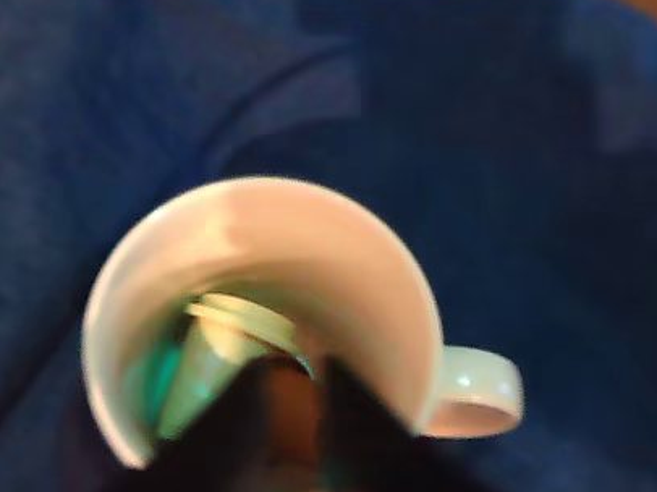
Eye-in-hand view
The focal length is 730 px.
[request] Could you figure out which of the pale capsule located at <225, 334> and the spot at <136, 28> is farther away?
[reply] the spot at <136, 28>
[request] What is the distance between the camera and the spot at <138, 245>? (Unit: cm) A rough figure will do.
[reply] 17 cm
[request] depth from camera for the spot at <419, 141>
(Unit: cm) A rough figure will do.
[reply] 27 cm
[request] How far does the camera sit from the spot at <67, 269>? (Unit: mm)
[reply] 200 mm
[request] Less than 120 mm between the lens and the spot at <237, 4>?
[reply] no
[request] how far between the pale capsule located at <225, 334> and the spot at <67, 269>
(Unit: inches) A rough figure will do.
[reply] 2 in
